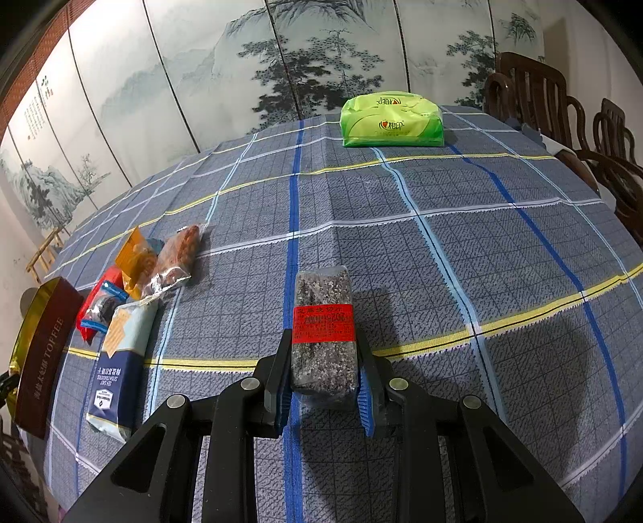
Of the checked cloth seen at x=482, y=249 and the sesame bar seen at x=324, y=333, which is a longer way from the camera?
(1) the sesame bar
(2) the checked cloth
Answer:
(2) the checked cloth
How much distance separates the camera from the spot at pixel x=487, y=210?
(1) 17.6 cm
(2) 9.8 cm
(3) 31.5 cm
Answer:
(1) 17.6 cm
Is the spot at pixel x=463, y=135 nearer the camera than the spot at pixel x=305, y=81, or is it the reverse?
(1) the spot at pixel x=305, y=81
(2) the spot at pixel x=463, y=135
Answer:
(2) the spot at pixel x=463, y=135
